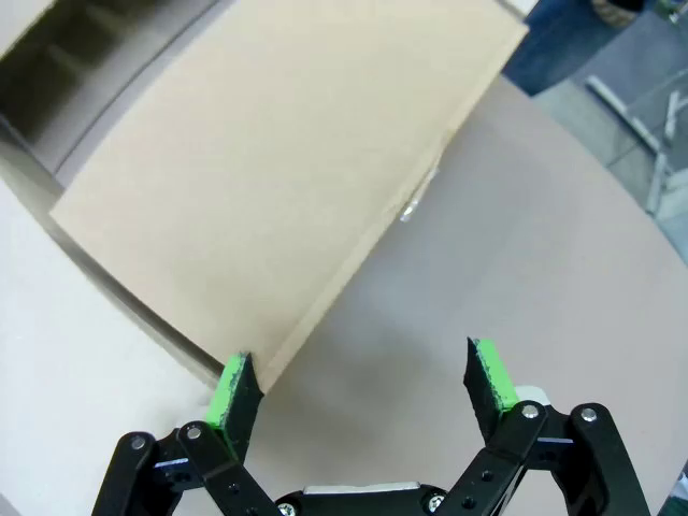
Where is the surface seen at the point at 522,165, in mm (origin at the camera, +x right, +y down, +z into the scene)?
(143, -81, 285)

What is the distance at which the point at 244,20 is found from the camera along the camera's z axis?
0.154m

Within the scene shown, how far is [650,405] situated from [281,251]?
0.370 metres

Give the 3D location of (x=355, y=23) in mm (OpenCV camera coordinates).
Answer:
(5, -115, 161)

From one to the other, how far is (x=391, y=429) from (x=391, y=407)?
0.015 metres

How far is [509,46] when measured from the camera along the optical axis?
0.571 ft

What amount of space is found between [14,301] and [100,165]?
7.6 cm

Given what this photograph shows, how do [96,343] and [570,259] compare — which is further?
[570,259]

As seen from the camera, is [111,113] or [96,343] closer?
[96,343]

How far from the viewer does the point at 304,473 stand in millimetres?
238

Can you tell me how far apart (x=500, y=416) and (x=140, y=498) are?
0.100 meters

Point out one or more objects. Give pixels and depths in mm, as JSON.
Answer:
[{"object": "box", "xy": [281, 172], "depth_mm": 152}]

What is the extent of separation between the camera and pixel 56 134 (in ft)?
0.785

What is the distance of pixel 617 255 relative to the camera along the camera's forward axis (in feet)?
0.945

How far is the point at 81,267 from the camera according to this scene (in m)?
0.143

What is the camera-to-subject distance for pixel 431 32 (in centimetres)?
16.6

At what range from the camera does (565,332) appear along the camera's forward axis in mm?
272
